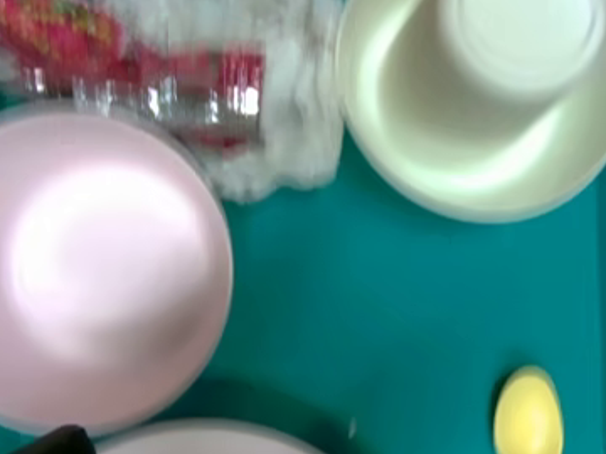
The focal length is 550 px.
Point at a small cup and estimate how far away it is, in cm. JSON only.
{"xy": [517, 27], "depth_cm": 17.2}
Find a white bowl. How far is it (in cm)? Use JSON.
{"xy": [399, 143], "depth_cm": 20.6}
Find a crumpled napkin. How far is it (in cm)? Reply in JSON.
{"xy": [273, 111], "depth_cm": 20.1}
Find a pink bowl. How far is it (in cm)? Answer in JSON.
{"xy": [68, 263], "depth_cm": 23.7}
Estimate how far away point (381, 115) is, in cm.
20.4
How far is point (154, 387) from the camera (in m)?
0.22
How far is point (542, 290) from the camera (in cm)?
26.3
